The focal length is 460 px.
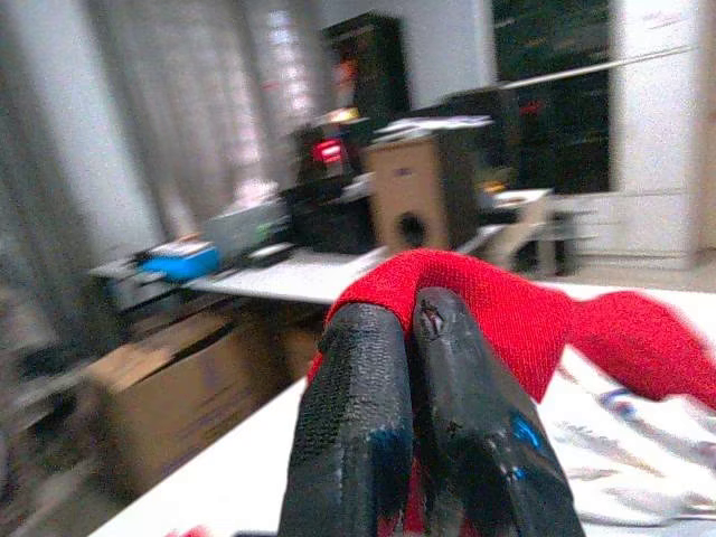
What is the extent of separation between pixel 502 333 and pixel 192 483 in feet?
1.979

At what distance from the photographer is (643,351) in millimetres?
554

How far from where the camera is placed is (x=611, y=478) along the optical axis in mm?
456

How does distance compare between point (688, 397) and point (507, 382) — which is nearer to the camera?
point (507, 382)

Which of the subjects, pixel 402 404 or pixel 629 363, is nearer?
pixel 402 404

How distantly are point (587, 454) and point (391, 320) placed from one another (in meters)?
0.503

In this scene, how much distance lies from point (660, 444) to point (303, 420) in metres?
0.539

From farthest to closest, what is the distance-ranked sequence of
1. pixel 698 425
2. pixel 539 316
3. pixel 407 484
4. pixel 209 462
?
1. pixel 209 462
2. pixel 698 425
3. pixel 539 316
4. pixel 407 484

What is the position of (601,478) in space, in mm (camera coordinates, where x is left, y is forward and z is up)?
(-242, 460, -212)

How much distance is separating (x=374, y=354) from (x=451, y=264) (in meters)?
0.052

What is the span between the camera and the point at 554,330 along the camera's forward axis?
0.107m

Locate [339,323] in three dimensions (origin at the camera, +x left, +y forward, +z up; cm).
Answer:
(0.4, 7.8, -1.0)

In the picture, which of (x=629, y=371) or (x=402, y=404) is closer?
(x=402, y=404)

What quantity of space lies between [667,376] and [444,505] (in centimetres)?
59.3

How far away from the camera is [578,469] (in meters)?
0.474

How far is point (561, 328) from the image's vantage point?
0.108 m

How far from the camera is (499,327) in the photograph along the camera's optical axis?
107 millimetres

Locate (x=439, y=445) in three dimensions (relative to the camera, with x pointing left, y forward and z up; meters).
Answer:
(-0.010, 0.060, -0.023)

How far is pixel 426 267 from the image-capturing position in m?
0.108

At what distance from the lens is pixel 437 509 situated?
64 millimetres

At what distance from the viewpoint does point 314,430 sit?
2.38 inches

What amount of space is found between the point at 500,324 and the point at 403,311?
0.035 metres

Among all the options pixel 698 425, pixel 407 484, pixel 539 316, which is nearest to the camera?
pixel 407 484
